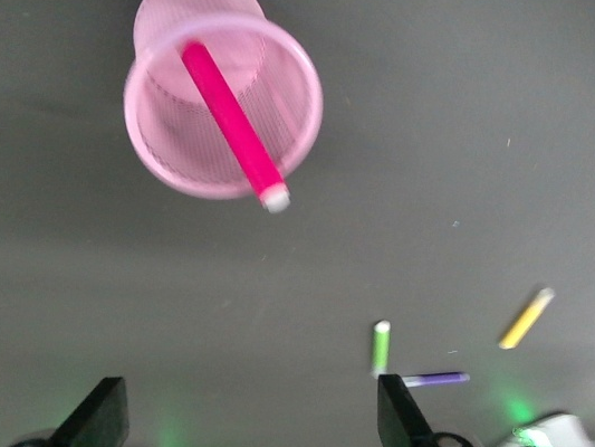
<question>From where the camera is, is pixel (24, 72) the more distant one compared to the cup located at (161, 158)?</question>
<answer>yes</answer>
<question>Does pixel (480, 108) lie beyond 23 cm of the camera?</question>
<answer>yes</answer>
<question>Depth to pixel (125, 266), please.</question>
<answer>36.3 cm</answer>
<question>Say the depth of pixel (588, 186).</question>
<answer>47.4 cm</answer>
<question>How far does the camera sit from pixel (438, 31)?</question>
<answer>30.7 cm</answer>
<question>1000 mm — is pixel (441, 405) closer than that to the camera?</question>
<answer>yes</answer>
